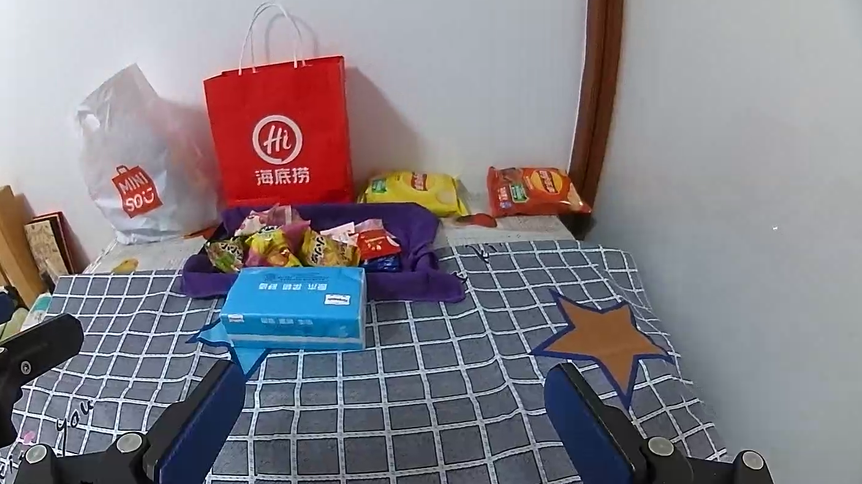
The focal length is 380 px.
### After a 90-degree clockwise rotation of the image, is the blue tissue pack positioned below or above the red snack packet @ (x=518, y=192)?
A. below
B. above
B

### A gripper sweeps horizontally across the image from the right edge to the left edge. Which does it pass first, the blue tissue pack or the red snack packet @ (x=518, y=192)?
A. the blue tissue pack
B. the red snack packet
B

